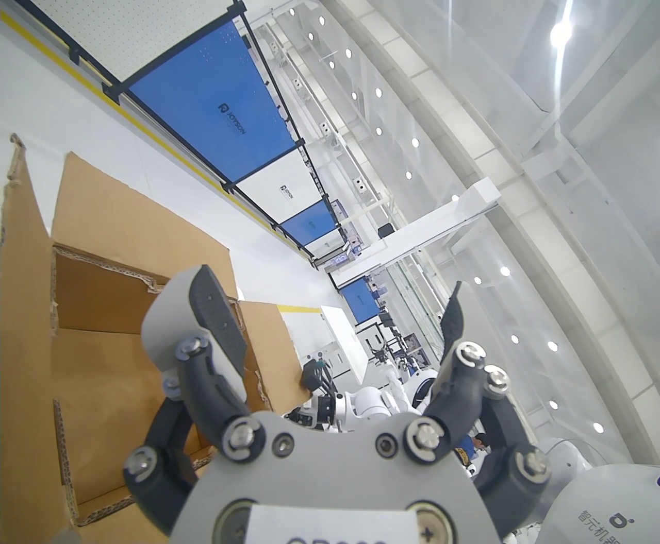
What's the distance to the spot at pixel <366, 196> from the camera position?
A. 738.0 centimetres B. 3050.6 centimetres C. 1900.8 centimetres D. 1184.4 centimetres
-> A
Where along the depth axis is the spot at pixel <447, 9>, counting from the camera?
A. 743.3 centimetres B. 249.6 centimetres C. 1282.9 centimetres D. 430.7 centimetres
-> D
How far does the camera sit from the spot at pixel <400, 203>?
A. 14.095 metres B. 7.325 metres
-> B
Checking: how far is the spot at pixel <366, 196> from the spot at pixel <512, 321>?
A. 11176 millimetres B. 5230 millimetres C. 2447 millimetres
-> B
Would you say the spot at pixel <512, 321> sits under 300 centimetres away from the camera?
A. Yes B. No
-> B
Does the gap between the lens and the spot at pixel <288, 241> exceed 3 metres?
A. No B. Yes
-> B
